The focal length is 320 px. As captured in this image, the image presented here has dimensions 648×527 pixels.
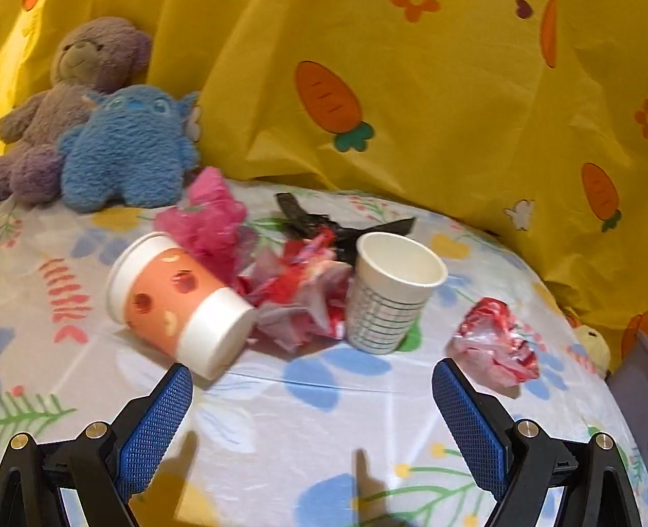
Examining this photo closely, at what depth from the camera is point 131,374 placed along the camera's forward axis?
0.541ft

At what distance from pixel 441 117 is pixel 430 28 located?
0.144m

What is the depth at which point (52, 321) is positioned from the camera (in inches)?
6.69

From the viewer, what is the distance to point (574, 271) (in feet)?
1.714

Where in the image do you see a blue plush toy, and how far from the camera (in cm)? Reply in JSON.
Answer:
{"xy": [131, 148], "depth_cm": 31.0}

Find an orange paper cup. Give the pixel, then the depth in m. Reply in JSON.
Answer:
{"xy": [177, 303], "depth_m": 0.159}

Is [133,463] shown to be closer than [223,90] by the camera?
Yes

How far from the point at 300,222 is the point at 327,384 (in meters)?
0.190

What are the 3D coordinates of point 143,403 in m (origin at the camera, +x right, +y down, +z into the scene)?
(-0.055, 0.043, 0.078)

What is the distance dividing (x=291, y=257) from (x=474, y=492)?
0.658ft

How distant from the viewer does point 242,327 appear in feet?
0.593

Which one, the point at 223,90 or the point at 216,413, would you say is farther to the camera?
the point at 223,90

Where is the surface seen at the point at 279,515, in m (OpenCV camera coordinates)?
(-0.022, 0.127, 0.120)

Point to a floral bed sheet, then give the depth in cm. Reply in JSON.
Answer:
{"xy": [265, 442], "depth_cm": 15.6}

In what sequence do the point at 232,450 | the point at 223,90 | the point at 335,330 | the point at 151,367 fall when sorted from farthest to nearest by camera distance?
the point at 223,90
the point at 335,330
the point at 151,367
the point at 232,450

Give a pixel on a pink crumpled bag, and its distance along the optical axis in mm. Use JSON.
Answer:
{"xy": [208, 221], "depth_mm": 200}

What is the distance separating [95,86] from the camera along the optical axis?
1.141ft

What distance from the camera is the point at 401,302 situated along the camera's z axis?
0.206 meters

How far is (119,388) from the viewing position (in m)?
0.154

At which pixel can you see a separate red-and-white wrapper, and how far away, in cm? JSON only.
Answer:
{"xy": [496, 347], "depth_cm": 23.1}

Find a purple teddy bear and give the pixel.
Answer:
[59, 107]

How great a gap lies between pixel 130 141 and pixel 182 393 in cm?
34.2

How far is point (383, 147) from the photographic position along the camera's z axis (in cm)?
47.4
